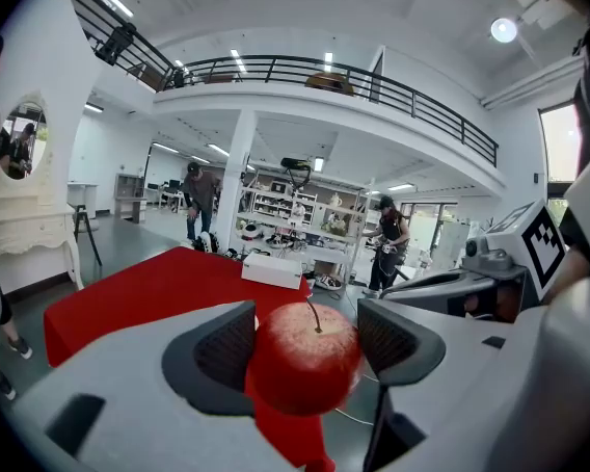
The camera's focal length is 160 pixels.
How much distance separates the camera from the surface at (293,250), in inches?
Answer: 97.3
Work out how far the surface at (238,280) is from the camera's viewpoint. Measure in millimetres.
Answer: 632
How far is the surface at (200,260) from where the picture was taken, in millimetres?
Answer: 706
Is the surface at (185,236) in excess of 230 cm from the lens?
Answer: Yes.
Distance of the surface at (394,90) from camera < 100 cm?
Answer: No.
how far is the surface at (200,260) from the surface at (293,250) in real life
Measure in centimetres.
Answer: 181.9
